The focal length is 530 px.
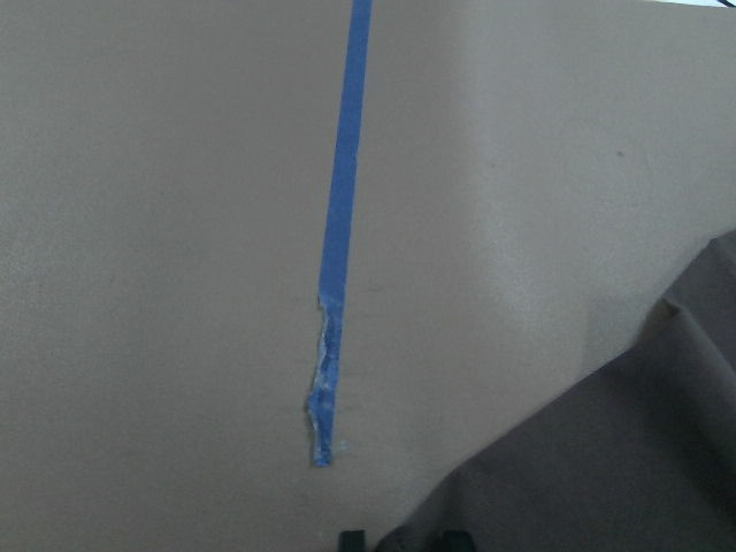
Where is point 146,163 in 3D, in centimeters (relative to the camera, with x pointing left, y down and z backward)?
(9.3, -4.9, -22.5)

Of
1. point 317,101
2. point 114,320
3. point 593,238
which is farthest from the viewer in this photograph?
point 317,101

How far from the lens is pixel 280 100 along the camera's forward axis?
24.7 centimetres

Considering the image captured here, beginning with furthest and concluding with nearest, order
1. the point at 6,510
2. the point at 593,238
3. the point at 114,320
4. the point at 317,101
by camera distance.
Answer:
the point at 317,101 → the point at 593,238 → the point at 114,320 → the point at 6,510

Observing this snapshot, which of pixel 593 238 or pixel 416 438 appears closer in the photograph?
pixel 416 438

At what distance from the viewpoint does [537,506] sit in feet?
0.54

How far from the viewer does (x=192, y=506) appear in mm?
161

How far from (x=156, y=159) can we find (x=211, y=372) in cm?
10.0

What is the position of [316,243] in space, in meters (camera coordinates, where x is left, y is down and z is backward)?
(0.020, -0.014, -0.210)

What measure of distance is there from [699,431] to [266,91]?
22.2 centimetres

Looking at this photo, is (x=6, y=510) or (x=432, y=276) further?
(x=432, y=276)

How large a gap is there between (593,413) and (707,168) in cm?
13.4

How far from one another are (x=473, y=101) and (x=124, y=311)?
17.7 cm

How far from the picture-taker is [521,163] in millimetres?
234

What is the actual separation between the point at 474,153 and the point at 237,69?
0.12 metres

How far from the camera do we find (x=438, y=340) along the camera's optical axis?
0.19 m

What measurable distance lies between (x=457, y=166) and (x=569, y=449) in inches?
4.81

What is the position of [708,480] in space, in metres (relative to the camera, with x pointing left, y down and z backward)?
(-0.110, 0.065, -0.172)

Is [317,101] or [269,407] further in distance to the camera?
[317,101]

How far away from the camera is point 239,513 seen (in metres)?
0.16

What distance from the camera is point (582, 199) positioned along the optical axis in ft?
0.74

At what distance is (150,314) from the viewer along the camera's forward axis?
192 mm

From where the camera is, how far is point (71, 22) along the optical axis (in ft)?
0.88
